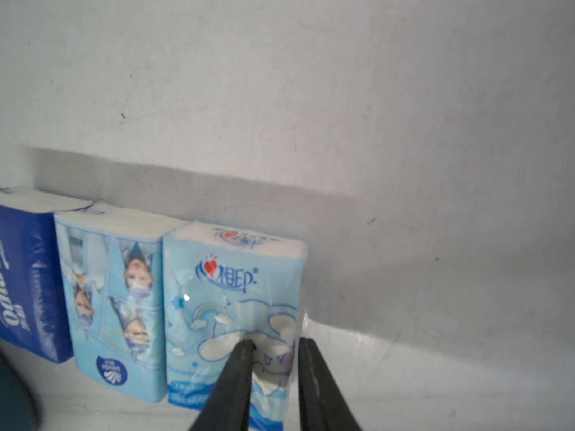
the depth at the surface at column 265, row 316? Answer: 8.3 cm
Work out how far the surface at column 352, row 388 is from the camera's viewpoint. Answer: 11.1 cm
How far away does the surface at column 316, row 173 sit from the point where this was shot? Answer: 9.4 cm
I want to know how far the surface at column 132, row 41 is from the camera. Answer: 9.7 cm
How far off is the surface at column 352, row 388 from the surface at column 265, row 316? Answer: 6.2 cm
Report the depth value at the surface at column 309, row 195. Answer: 9.6 cm
how far away is the surface at column 152, row 332 from the camera in this shot Answer: 9.4 cm
